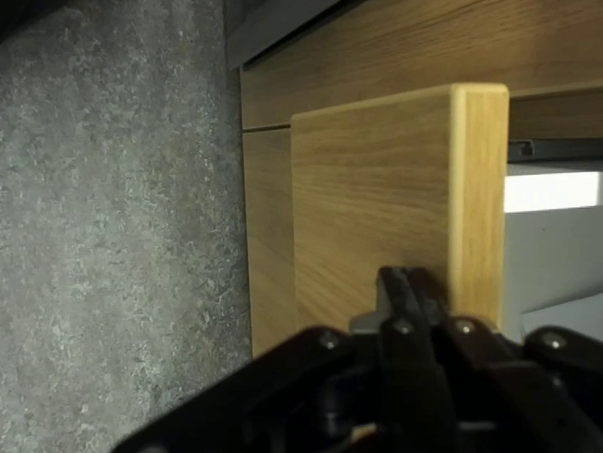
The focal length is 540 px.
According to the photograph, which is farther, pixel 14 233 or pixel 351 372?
pixel 14 233

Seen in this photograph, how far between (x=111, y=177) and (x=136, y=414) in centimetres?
44.4

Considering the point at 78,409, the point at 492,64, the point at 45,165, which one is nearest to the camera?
the point at 492,64

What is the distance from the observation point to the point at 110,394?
98.2 cm

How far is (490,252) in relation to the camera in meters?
0.160

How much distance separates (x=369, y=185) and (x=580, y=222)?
17.0 cm

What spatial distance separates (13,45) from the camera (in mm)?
860

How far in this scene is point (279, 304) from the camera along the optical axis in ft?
2.402

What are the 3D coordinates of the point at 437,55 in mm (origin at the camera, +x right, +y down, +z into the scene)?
(82, -103, 324)

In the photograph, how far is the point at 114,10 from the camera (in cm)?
89.7

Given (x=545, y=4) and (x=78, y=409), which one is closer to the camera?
(x=545, y=4)

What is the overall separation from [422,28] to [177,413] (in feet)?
0.999

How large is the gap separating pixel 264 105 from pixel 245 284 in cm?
41.9

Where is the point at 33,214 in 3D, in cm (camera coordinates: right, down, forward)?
(-45.0, -2.1, 90.1)

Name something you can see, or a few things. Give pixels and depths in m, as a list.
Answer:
- drawer [371,197]: 0.196 m

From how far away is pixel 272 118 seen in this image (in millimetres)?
698

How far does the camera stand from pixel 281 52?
0.634 m

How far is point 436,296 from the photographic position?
0.148 meters
